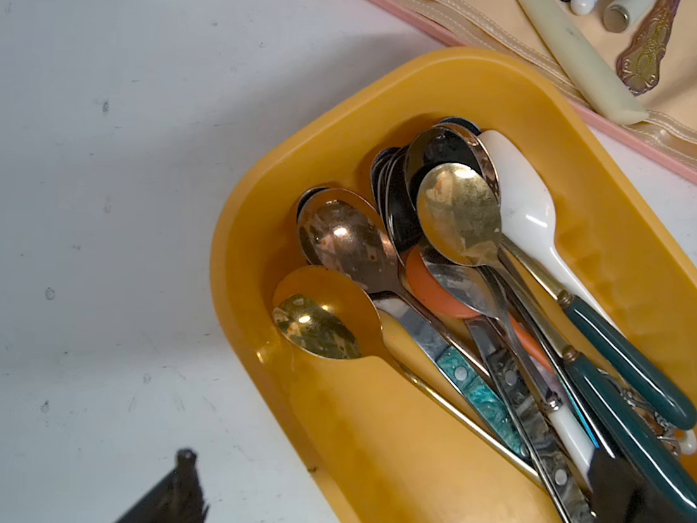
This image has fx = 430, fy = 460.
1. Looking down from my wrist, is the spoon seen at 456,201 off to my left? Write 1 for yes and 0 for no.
0
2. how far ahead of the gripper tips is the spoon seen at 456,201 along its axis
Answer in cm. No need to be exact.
12
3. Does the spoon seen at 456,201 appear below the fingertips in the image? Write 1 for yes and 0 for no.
0
